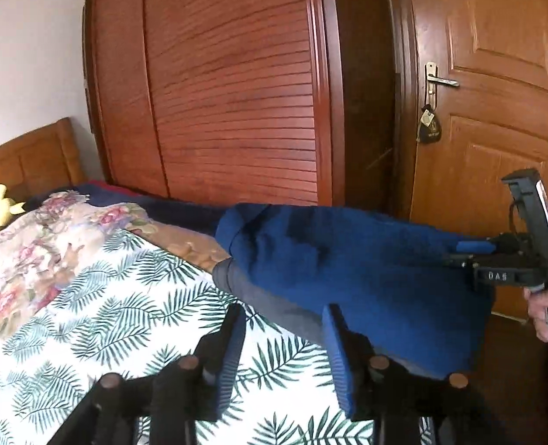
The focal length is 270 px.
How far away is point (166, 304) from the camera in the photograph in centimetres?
42.9

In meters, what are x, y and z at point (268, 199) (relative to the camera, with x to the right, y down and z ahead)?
(-0.014, -0.061, 0.708)

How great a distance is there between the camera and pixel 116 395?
60mm

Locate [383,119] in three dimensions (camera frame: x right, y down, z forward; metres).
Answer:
(0.331, -0.324, 0.733)

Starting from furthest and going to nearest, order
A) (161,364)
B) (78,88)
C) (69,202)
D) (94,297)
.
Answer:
(78,88), (69,202), (94,297), (161,364)

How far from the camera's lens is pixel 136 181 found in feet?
3.795

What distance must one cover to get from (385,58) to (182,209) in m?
0.769

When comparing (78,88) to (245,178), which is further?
(78,88)

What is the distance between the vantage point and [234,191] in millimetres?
775

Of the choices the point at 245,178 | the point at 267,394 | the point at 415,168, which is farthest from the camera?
the point at 415,168

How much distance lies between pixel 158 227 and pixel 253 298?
0.398 meters

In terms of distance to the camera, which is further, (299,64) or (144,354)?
(299,64)

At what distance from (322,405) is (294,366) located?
0.066 metres

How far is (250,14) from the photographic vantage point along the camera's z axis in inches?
19.35

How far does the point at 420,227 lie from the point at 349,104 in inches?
11.75

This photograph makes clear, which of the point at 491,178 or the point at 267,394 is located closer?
the point at 267,394

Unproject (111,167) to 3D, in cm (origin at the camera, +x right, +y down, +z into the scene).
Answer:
(-94.5, -33.8, 133.6)

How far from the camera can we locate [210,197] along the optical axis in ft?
2.793

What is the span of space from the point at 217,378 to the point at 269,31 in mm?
634

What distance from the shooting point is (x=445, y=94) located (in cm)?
73.3

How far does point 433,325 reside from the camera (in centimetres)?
19.8

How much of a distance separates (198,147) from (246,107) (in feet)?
0.783

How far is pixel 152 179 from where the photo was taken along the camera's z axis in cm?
104.5
